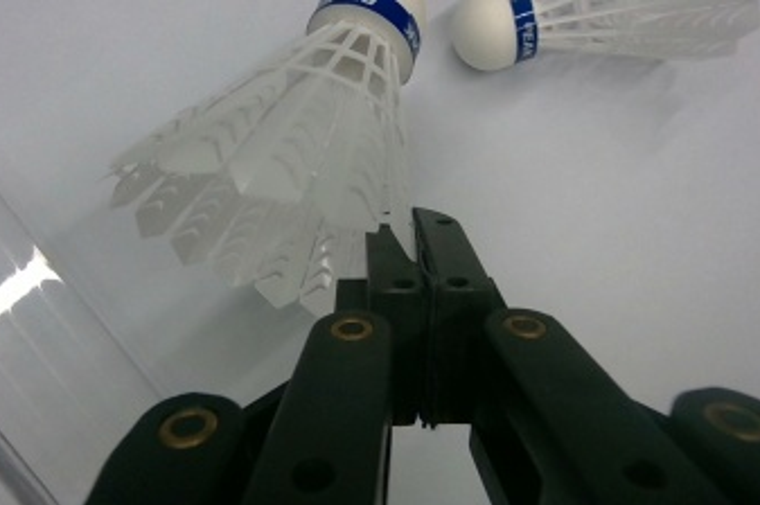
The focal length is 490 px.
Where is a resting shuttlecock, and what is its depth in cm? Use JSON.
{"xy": [501, 28], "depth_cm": 14.7}
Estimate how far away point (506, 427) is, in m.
0.071
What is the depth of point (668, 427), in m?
0.063
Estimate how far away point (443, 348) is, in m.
0.086
